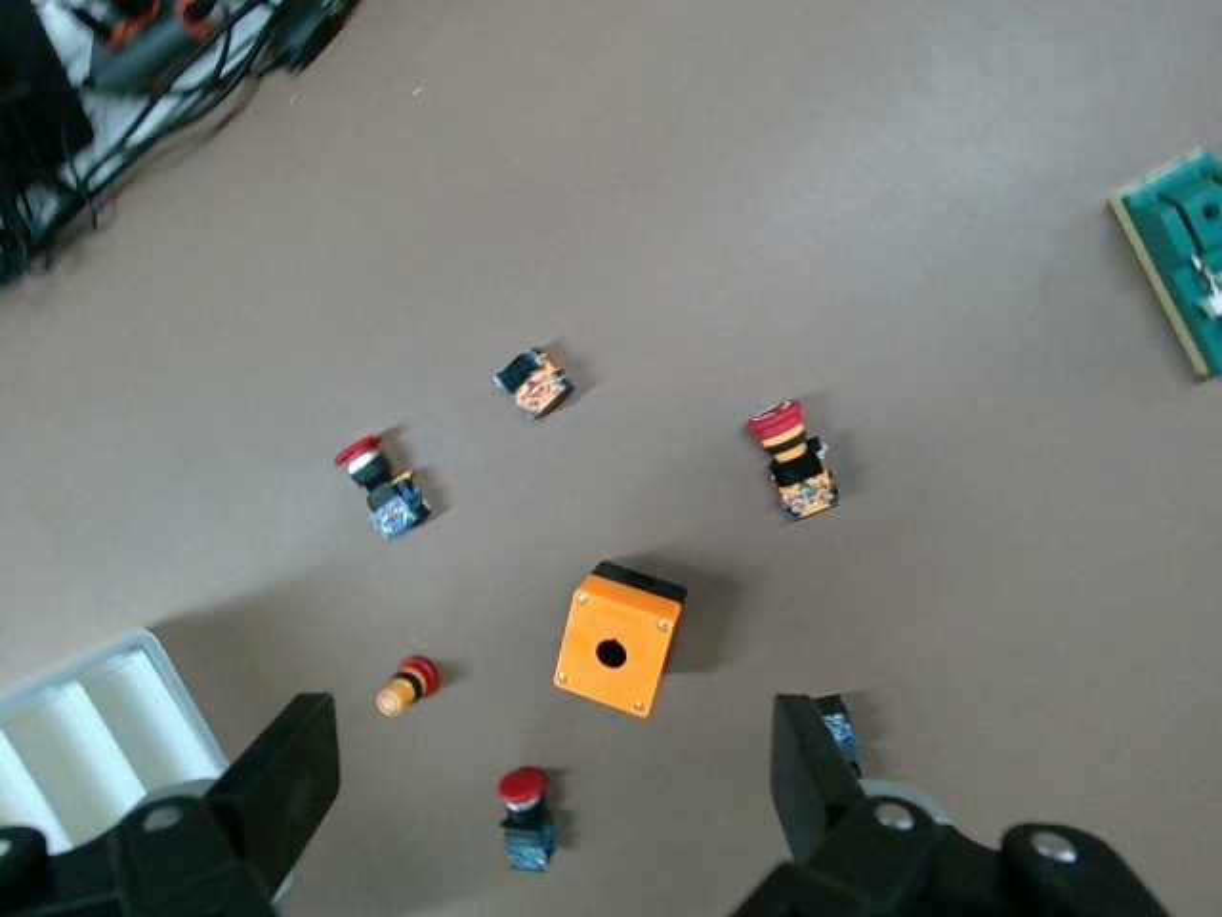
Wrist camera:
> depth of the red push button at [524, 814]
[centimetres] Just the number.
60.5
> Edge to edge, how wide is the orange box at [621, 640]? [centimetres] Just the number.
7.5
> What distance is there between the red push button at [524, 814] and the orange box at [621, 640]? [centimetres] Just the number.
20.9
